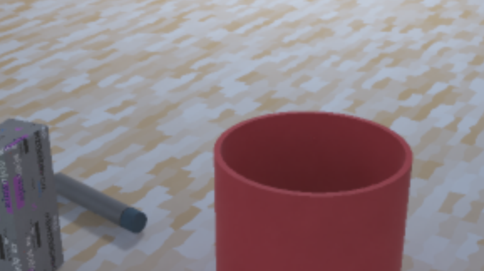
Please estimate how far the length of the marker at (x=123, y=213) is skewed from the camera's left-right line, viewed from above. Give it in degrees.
42
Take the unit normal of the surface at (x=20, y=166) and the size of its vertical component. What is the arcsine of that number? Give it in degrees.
0
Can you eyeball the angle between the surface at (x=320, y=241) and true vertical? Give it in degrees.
0
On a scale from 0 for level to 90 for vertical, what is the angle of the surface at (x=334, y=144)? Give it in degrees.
90
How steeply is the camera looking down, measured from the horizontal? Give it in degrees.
24
